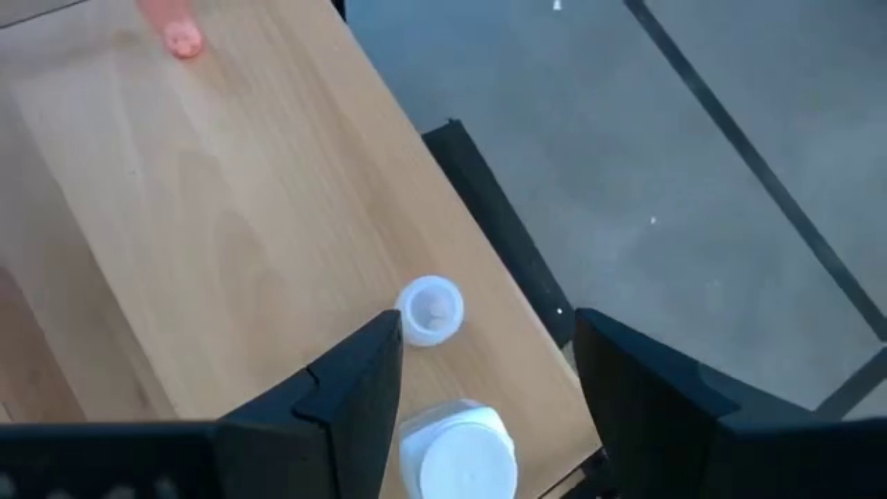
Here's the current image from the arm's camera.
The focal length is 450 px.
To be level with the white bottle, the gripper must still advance 41 millimetres.
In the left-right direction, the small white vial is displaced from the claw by 20 millimetres to the left.
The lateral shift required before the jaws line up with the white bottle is 8 millimetres to the left.
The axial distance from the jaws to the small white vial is 91 millimetres.
